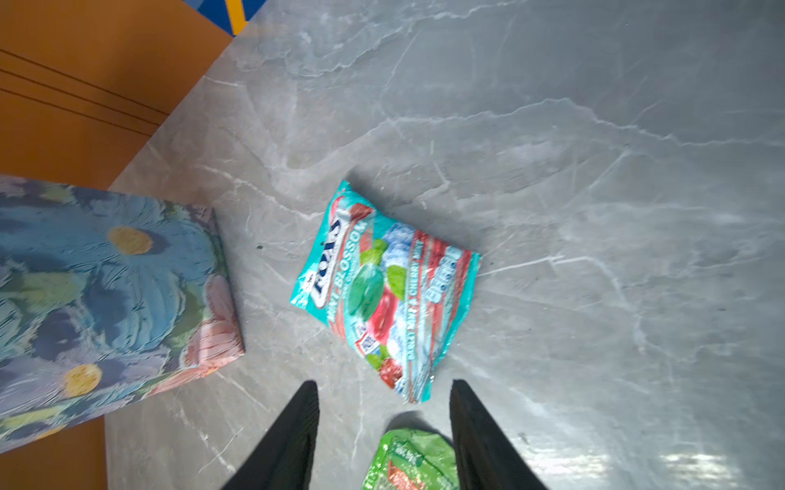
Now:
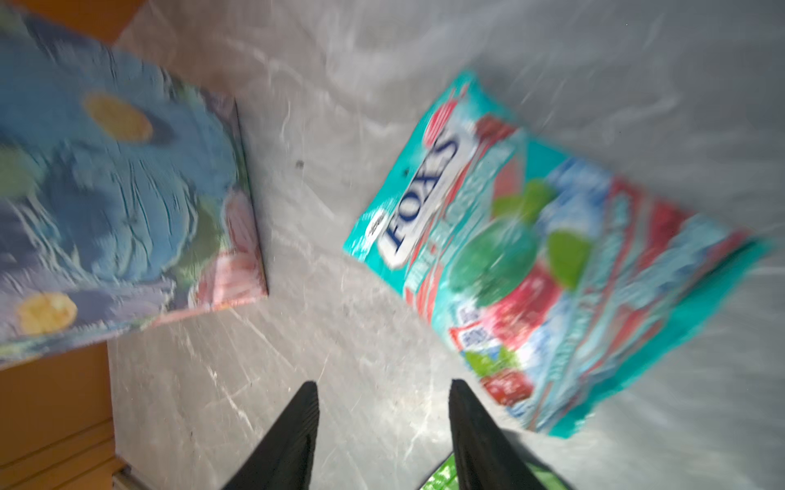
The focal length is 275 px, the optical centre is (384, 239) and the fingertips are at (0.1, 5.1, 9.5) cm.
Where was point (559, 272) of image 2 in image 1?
[394, 290]
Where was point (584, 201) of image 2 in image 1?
[400, 247]
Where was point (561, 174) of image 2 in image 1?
[390, 234]
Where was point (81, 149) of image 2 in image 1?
[107, 265]
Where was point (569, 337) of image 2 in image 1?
[408, 328]
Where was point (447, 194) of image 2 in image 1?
[338, 254]
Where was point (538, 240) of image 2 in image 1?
[383, 273]
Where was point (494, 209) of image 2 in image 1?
[361, 259]
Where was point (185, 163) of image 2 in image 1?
[175, 261]
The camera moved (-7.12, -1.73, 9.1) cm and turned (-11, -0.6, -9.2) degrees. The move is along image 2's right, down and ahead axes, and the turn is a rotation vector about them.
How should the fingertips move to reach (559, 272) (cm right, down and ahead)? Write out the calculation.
Match in image 1: (394, 290)
Lens distortion: small
With the camera's turn undone = (394, 290) rotated by (11, 0.6, 9.2) degrees = (393, 238)
Disparity in x = 393 - 559 = -166 px
Pixels from centre = 393 - 384 = 9 px
Depth = (focal length * move right - pixels from centre * move ahead) / disparity = (275 * (-7.12) - 9 * 9.1) / (-166) = (-1958 - 81.9) / (-166) = -2039.9 / (-166) = 12.3 cm
Right of the camera = (x - centre x) * depth / focal length = (559 - 384) * 12.3 / 275 = 7.8 cm
Down from the camera = (y - centre y) * depth / focal length = (272 - 239) * 12.3 / 275 = 1.5 cm
From the fingertips = (right, down, depth) - fingertips = (7.8, 1.5, 12.3) - (0.1, 5.1, 9.5) = (7.7, -3.6, 2.8) cm
If I closed now, would that point be between the fingertips? no
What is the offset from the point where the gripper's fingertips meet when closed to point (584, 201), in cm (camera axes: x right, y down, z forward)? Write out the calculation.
Match in image 1: (400, 247)
Lens distortion: small
With the camera's turn undone = (400, 247) rotated by (11, 0.6, 9.2) degrees = (406, 197)
Disparity in x = 406 - 584 = -178 px
Pixels from centre = 406 - 384 = 22 px
Depth = (focal length * move right - pixels from centre * move ahead) / disparity = (275 * (-7.12) - 22 * 9.1) / (-178) = (-1958 - 200.2) / (-178) = -2158.2 / (-178) = 12.1 cm
Right of the camera: about 8.8 cm
Down from the camera: about -1.5 cm
From the fingertips = (right, down, depth) - fingertips = (8.8, -1.5, 12.1) - (0.1, 5.1, 9.5) = (8.7, -6.6, 2.6) cm
If I closed now, would that point be between the fingertips? no
